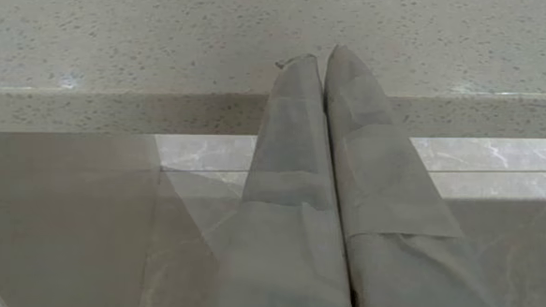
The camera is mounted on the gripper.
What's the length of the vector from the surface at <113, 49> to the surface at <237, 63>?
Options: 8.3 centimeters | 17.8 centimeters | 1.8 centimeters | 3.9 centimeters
8.3 centimeters
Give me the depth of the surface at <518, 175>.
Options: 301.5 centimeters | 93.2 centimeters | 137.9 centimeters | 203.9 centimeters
137.9 centimeters
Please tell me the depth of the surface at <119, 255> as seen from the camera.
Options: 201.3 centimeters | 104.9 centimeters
104.9 centimeters
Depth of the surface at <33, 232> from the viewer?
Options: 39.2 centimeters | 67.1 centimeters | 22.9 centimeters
67.1 centimeters
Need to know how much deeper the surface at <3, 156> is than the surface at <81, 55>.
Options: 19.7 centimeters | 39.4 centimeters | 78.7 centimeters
19.7 centimeters
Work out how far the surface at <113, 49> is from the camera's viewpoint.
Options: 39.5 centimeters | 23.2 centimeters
39.5 centimeters
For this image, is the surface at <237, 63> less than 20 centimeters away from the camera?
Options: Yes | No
No
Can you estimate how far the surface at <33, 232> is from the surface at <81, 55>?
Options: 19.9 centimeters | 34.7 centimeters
34.7 centimeters
